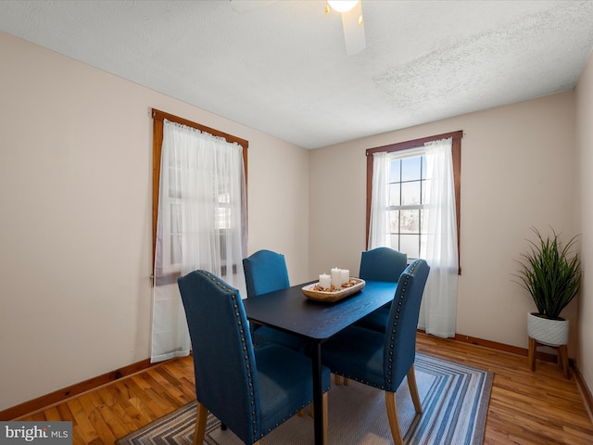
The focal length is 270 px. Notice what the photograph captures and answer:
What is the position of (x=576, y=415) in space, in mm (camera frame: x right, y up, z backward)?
(1855, -1279, -1767)

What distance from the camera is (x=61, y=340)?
1952 millimetres

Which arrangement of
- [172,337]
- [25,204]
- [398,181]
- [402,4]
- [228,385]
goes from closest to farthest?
[228,385] → [402,4] → [25,204] → [172,337] → [398,181]

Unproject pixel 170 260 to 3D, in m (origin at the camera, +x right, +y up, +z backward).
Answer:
(-1.19, -0.36, -2.54)

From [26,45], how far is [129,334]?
226 cm

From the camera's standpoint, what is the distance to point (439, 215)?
10.0 ft

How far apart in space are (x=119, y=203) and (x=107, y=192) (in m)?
0.12

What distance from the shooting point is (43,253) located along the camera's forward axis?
1.88 m

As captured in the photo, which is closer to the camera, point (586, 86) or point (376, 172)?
point (586, 86)

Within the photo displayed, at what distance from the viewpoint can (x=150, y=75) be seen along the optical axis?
87.6 inches

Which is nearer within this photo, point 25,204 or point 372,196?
point 25,204

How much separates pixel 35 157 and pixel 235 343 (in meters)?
1.98

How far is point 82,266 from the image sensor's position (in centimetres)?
206

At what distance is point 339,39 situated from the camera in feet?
5.82

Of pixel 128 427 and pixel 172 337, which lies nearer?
pixel 128 427

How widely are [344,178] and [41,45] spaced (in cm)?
329

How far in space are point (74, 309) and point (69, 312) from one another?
0.04 m

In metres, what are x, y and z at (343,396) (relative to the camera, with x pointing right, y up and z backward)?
(0.35, -1.29, -1.98)

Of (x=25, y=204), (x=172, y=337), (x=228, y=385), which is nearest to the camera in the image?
(x=228, y=385)

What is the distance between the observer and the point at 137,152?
2.37 m

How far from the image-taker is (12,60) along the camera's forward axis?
5.79 ft

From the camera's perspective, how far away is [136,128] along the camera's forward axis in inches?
93.0

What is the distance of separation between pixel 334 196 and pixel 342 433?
295 centimetres
